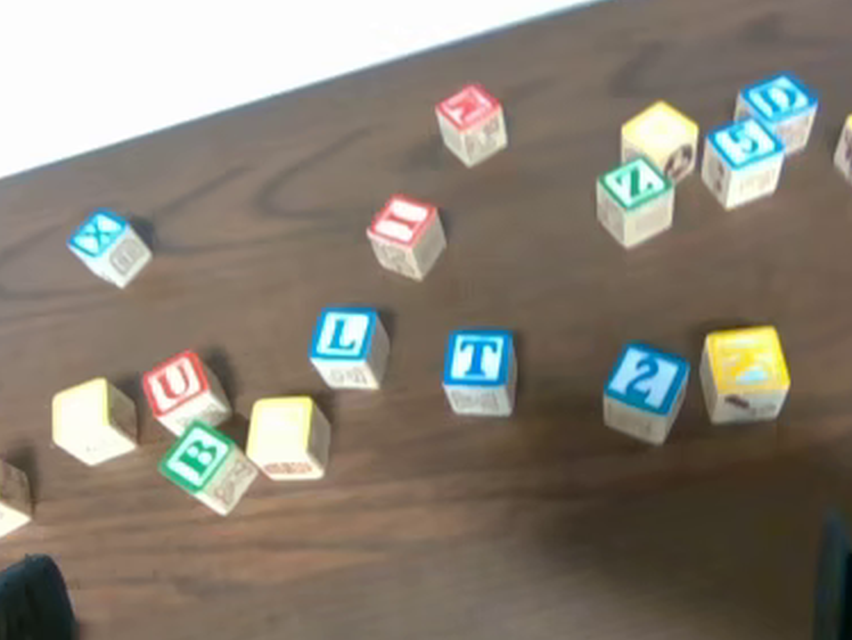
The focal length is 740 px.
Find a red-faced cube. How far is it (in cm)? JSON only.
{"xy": [472, 112], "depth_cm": 43.7}
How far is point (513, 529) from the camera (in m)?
0.334
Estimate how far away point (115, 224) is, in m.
0.453
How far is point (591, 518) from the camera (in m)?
0.329
